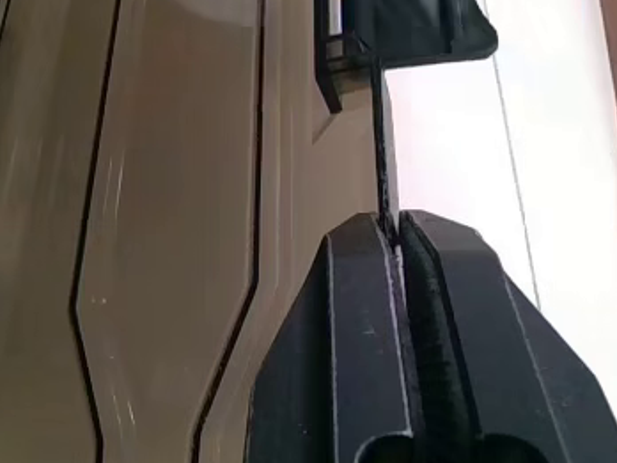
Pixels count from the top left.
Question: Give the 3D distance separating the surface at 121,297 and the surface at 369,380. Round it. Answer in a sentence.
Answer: The surface at 369,380 lies at a distance from the surface at 121,297 of about 9 cm.

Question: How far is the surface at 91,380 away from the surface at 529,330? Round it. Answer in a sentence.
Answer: The real-world distance between the surface at 91,380 and the surface at 529,330 is approximately 9 cm.

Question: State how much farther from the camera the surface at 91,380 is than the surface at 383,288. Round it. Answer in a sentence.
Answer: The additional distance from the camera to the surface at 91,380, beyond the surface at 383,288, is 6 cm.

